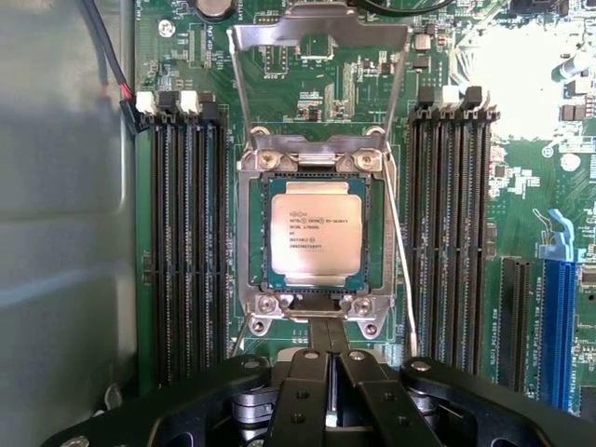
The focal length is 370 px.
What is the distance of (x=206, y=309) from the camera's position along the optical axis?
186 millimetres

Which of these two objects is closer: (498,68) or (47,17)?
(47,17)

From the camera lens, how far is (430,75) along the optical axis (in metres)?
0.18

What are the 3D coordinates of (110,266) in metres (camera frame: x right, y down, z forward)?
(-0.088, 0.018, 0.172)

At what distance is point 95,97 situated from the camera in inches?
6.12

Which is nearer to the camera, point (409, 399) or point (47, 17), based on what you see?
point (409, 399)

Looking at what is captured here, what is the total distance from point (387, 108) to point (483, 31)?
59mm

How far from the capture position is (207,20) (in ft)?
0.58

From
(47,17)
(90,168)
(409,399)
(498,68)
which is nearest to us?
(409,399)

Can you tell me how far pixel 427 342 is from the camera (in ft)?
0.59

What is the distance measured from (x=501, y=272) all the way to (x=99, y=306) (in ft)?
0.63

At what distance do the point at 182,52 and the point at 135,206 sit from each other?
0.08 metres

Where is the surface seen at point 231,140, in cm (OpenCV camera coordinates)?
(-3.3, -4.4, 18.2)

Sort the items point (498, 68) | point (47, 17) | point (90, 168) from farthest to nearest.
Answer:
point (498, 68)
point (90, 168)
point (47, 17)

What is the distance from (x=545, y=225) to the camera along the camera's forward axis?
0.582 ft

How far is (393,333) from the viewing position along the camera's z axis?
18.3 cm

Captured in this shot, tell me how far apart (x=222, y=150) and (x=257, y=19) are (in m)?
0.07

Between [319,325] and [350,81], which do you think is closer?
[319,325]

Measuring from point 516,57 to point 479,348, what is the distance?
0.14 meters

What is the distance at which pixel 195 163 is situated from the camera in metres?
0.18

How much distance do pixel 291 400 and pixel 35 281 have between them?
3.94 inches

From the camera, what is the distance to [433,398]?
9.7cm

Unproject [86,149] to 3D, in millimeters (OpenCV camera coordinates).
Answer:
(-88, -32, 150)
